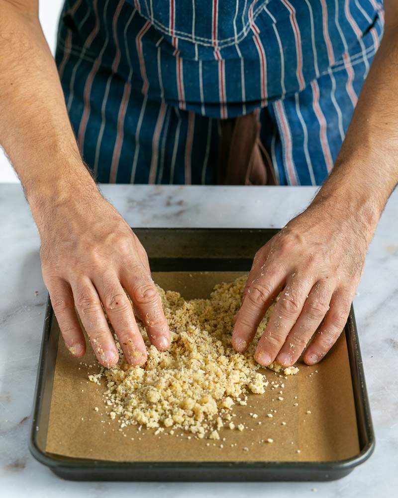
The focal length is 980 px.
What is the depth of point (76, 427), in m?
0.892
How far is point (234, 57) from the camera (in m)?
1.162
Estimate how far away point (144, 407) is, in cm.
90.4
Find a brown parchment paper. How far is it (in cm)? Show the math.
Location: (148, 446)
Edge pixels: (50, 409), (354, 411)
Size in the image = sqrt((354 - 50)^2 + (411 - 409)^2) = 304 px
Real size: about 27.8 cm
Depth = focal length * real size / size in the image = 980 * 27.8 / 304 = 89.6 cm
